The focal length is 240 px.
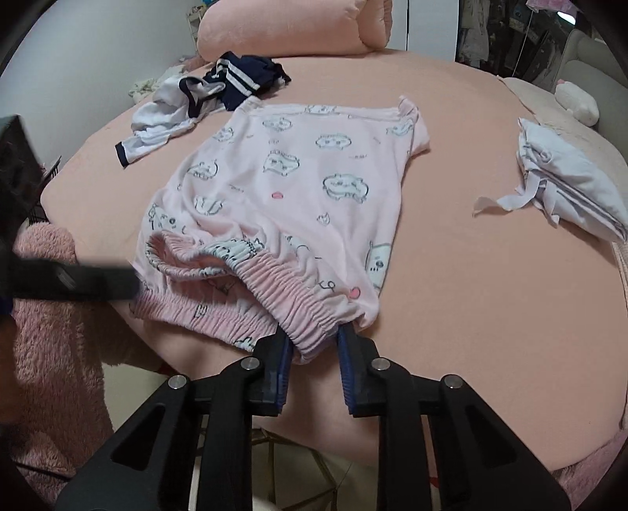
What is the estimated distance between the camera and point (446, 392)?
6.2 cm

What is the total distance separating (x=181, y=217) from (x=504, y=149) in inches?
18.03

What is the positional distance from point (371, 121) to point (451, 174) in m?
0.129

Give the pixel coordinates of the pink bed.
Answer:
(471,295)

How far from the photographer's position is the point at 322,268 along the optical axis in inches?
6.01

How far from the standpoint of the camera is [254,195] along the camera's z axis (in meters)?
0.214

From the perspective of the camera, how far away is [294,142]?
261mm

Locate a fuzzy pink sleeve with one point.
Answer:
[47, 314]

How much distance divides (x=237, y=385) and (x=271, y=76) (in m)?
0.532

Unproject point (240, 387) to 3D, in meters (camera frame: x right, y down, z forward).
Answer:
(-0.024, 0.042, 0.067)

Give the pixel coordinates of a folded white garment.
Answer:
[568,193]

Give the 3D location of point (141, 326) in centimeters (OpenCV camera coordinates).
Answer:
(-13.9, 5.5, 15.2)

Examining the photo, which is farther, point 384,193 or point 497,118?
point 497,118

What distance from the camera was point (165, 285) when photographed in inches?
6.10

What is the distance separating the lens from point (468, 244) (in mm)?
182

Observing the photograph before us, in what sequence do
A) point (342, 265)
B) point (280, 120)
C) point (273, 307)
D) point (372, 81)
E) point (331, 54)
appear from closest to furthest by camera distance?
1. point (273, 307)
2. point (342, 265)
3. point (280, 120)
4. point (372, 81)
5. point (331, 54)

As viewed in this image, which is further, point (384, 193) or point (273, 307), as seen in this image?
point (384, 193)

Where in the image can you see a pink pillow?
(290, 28)

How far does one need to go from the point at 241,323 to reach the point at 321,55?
92.3 centimetres

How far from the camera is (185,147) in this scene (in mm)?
304

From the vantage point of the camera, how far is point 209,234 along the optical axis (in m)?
0.186
